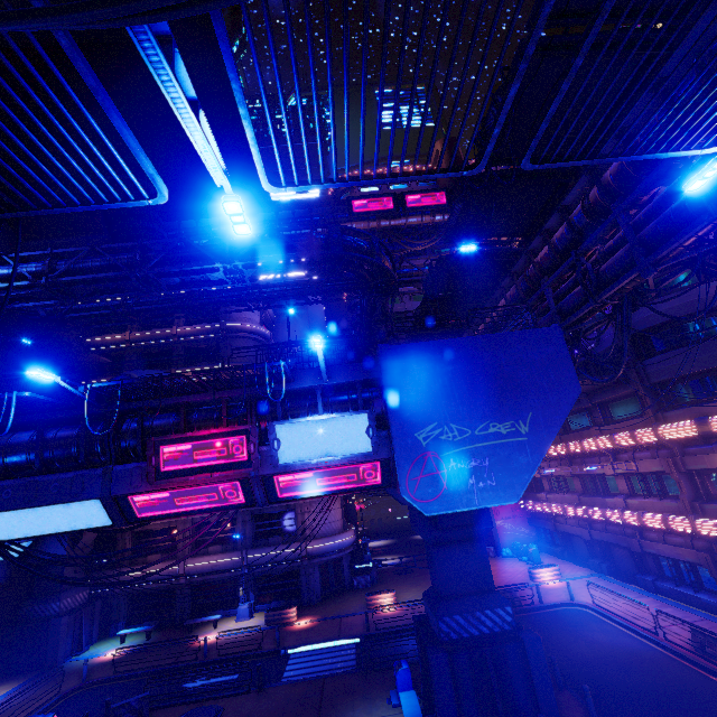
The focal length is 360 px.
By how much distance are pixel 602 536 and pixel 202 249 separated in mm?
33126

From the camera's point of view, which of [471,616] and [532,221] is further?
[532,221]

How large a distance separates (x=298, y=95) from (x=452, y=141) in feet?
203

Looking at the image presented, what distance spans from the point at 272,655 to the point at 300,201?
63.3m

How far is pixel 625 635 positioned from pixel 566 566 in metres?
12.6

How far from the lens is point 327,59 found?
3.33 metres

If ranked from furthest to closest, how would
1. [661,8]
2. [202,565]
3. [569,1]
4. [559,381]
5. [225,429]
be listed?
[202,565]
[559,381]
[225,429]
[569,1]
[661,8]

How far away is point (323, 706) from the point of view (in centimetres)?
1519

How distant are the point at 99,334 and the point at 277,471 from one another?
37.8 metres

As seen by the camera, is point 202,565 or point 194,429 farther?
point 202,565

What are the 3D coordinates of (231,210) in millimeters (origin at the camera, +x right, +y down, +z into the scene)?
(-1823, -2129, 5141)

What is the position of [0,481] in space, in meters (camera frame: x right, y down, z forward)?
(-12.28, 4.21, 12.30)

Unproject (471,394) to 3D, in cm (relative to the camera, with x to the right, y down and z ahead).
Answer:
(415, 134, 1323)

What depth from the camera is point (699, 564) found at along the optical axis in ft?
61.3

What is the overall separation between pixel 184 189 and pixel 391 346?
75.1 meters

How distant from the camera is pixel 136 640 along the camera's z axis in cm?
2623

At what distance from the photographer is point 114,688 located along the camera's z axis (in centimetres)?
1978

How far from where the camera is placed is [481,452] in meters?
12.6

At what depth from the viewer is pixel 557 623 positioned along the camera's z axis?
20.1 meters

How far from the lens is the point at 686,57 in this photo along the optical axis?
3.76 metres

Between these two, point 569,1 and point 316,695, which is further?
point 316,695

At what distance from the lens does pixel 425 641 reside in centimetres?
1389

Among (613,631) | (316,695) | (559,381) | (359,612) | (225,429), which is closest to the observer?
(225,429)
